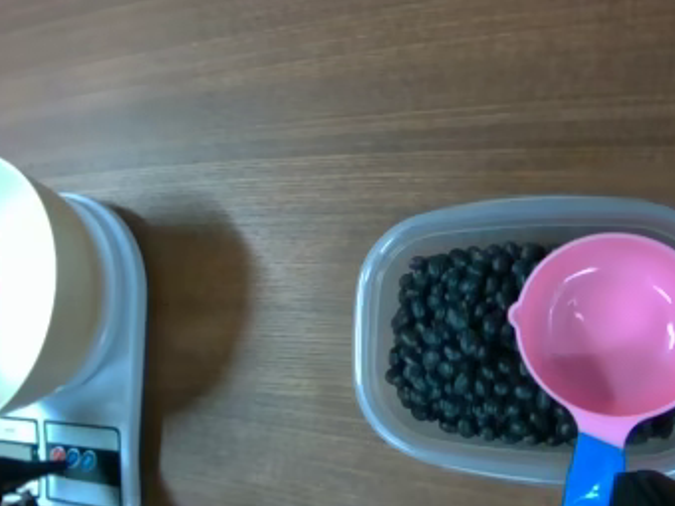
[request] If the gripper's shell got scuffed by the blue handle, which side, left or right in the camera's view, would the scuff least likely be on?
[reply] left
[request] If this photo were mirrored side-to-side, on which side of centre would the white scale located at (78, 425) be: left or right?
[reply] right
[request] Which edge of the image, right or left, is the blue handle closer to than the gripper is?
[reply] right
